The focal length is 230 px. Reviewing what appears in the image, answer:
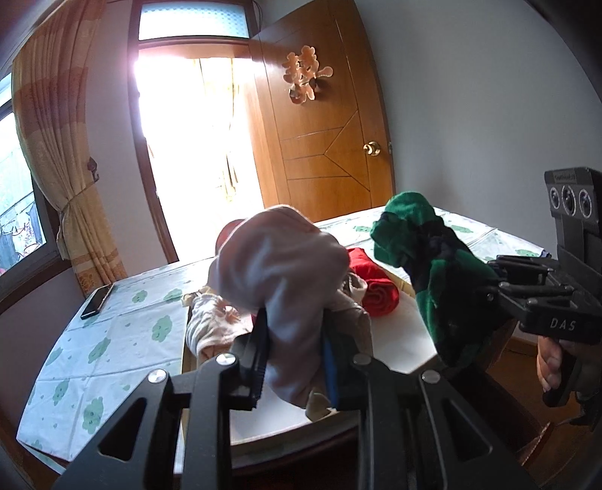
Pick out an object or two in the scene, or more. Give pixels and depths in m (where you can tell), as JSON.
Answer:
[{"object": "tied yellow striped curtain", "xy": [60, 150]}, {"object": "green garment", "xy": [425, 271], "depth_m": 0.119}, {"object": "pale pink-beige bunched cloth garment", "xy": [278, 271], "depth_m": 0.085}, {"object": "bright open doorway", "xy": [196, 150], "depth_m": 2.050}, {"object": "black phone", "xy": [97, 301], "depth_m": 0.440}, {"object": "open white-lined wooden drawer", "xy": [406, 335], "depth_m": 0.234}]

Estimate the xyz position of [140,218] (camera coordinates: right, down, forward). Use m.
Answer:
(-0.768, -0.197, 0.969)

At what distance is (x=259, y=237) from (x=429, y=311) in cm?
10.1

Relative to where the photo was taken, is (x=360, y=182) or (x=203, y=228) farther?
(x=203, y=228)

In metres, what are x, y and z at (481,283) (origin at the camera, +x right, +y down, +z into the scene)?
(0.109, 0.015, 0.100)

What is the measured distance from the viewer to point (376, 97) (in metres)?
0.775

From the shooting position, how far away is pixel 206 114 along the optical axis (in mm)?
1918

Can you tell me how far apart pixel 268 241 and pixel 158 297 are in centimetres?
44.9

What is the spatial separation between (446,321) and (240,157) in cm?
254.6

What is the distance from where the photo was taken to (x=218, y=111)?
197.0 centimetres

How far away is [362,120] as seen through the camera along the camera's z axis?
0.879 meters

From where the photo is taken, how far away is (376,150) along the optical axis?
90.2cm

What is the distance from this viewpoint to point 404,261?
0.132 metres

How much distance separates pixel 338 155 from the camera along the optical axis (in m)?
1.064

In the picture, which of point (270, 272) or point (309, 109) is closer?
point (270, 272)

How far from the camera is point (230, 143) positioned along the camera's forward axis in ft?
7.211

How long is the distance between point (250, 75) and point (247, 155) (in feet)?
3.848
